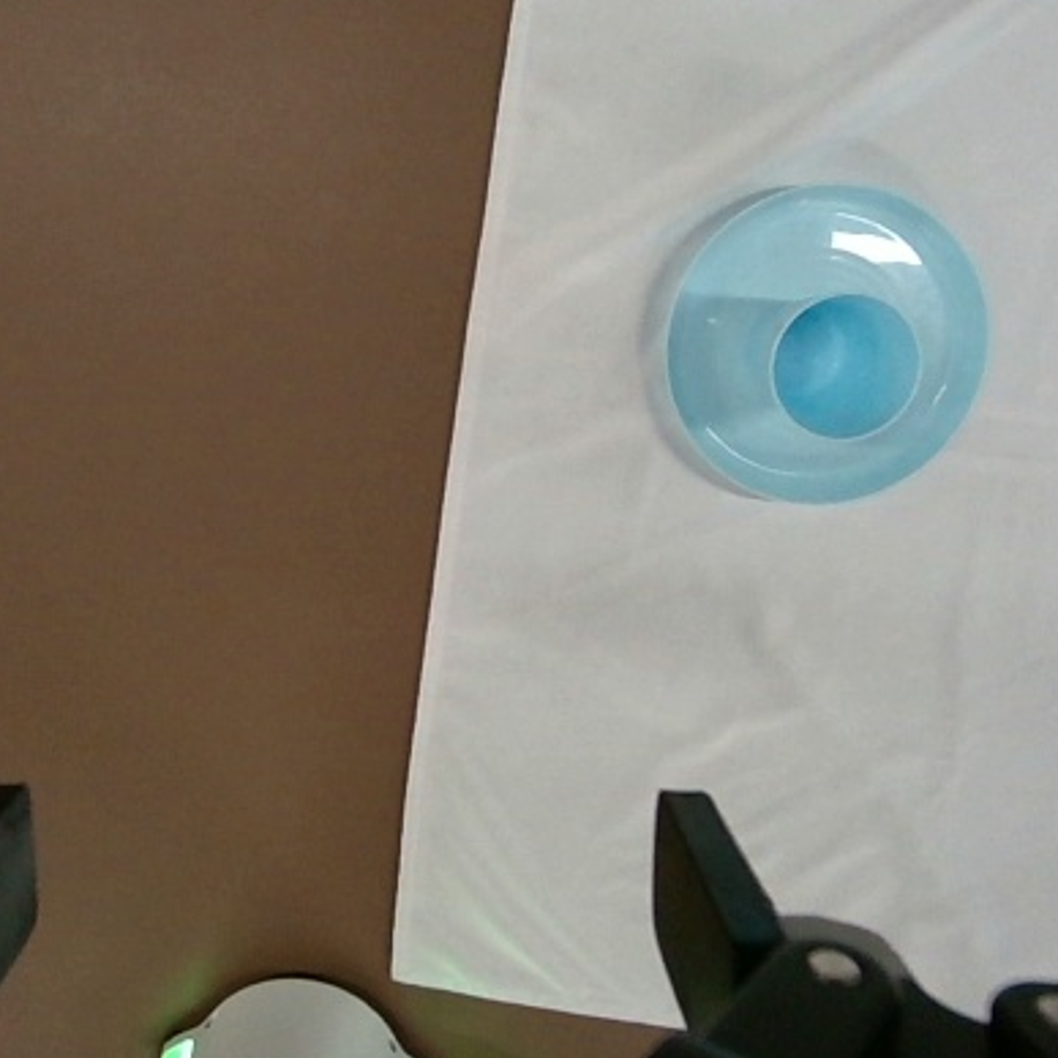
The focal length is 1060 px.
Set the gripper width for the blue plate seen at 827,328: how wide is it? Say it as you would aloud.
Eighteen centimetres.
Estimate depth: the blue plate seen at 827,328. Say it as you would aloud.
Fifty-nine centimetres.
